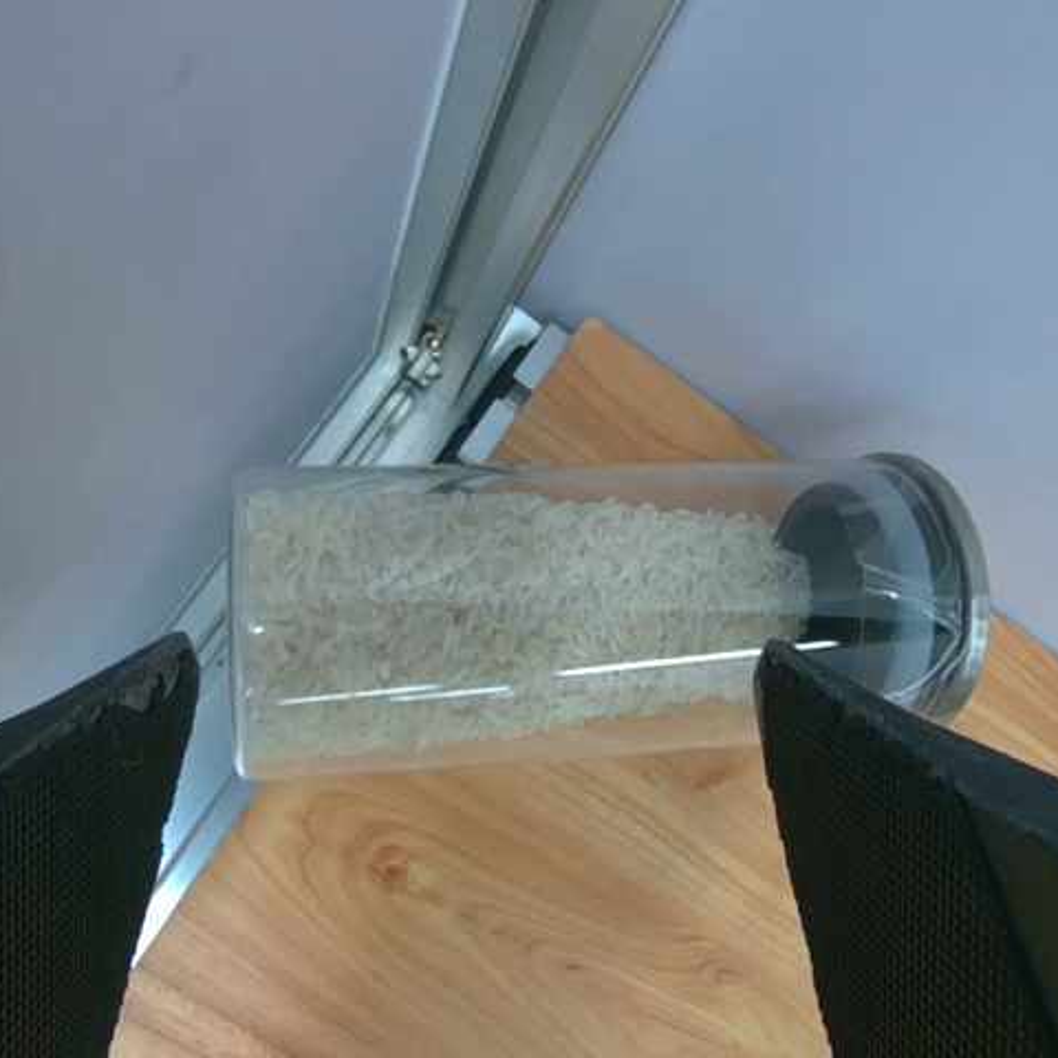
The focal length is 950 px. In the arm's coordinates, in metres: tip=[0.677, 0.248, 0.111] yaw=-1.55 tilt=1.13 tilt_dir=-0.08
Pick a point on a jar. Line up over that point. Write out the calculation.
Jar: at (494, 616)
Where the gripper would land: (414, 688)
Offset right in the picture ≈ 0.018 m
Offset up in the picture ≈ 0.017 m
Picture right, in the arm's axes = (cos(yaw), sin(yaw)) = (cos(-1.55), sin(-1.55)) = (0.021, -1.000)
Picture up, in the arm's axes = (-sin(yaw), cos(yaw)) = (1.000, 0.021)
Move = offset right · picture right + offset up · picture up = 0.018 · (0.021, -1.000) + 0.017 · (1.000, 0.021) = (0.017, -0.018) m
New position = tip + move = (0.677, 0.248) + (0.017, -0.018) = (0.694, 0.230) m
Distance to move = √(0.017² + (-0.018)²) = 0.025 m
Lined up to begin with (within 0.02 m)? 0.025 ≥ 0.02, so no
